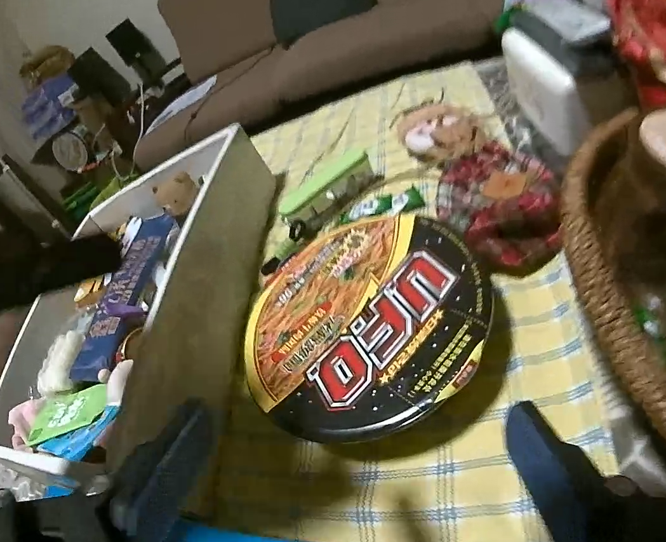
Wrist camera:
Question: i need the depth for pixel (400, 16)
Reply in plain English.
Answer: Seen from the camera, pixel (400, 16) lies at a depth of 959 millimetres.

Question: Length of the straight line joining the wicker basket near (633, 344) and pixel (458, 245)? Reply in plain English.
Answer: The actual distance between the wicker basket near (633, 344) and pixel (458, 245) is close to 128 millimetres.

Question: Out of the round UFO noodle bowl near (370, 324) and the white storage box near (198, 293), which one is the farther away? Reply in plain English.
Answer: From the camera's viewpoint, the farther of the round UFO noodle bowl near (370, 324) and the white storage box near (198, 293) is the white storage box.

